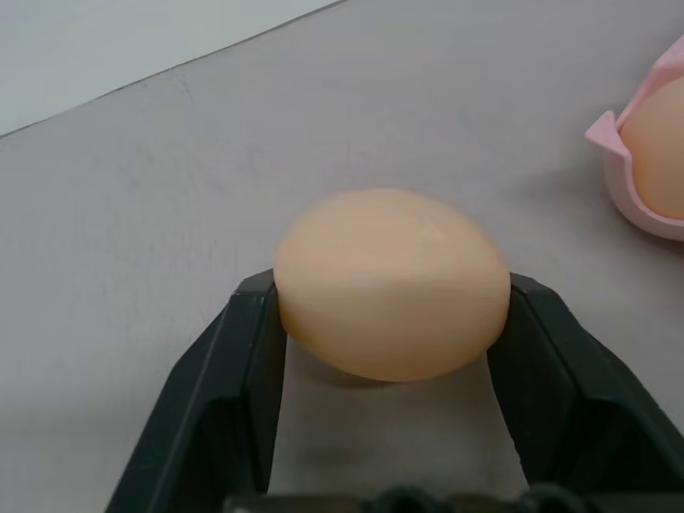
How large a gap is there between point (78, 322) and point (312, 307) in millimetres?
69

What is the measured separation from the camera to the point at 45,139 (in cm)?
14.8

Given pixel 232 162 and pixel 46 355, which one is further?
pixel 232 162

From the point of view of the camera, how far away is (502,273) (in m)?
0.080

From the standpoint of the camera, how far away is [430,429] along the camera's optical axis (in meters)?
0.084

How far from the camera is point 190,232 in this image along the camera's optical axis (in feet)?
0.401

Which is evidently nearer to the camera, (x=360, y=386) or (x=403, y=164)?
(x=360, y=386)

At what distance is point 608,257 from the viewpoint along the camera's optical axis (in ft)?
0.358

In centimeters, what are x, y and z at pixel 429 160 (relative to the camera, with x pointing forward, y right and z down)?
(13.2, 2.7, -3.1)

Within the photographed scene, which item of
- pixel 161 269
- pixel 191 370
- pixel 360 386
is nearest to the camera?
pixel 191 370

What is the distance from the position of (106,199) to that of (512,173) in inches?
4.97

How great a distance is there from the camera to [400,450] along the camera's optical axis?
0.082 meters

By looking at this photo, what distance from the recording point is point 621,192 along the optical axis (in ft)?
0.348

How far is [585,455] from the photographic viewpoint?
0.064m

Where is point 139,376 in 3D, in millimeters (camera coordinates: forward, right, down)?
(97, -47, 28)

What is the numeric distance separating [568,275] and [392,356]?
5.5 centimetres

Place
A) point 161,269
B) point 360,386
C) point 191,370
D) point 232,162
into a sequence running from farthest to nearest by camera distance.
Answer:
point 232,162, point 161,269, point 360,386, point 191,370

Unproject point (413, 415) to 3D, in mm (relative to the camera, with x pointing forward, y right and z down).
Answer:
(86, 15, 32)

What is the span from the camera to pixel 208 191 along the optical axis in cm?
13.1

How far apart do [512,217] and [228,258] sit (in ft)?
0.260

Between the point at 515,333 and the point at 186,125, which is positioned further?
the point at 186,125

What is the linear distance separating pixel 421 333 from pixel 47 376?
0.089 m

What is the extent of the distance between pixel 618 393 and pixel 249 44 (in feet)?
0.556
